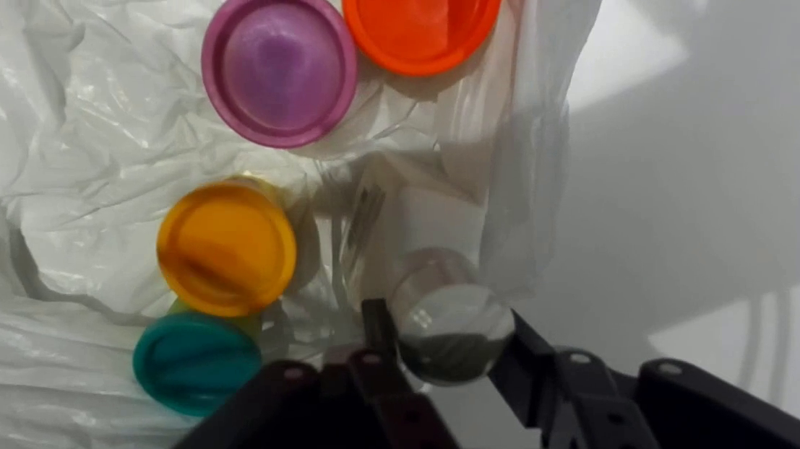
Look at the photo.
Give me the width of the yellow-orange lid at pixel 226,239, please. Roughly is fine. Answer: 5 centimetres, roughly.
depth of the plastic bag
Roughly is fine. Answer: 22 centimetres or so.
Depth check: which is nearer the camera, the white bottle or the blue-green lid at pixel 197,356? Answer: The white bottle is nearer the lens.
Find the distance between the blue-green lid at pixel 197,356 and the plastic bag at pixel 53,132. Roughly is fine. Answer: Estimated: 11 centimetres.
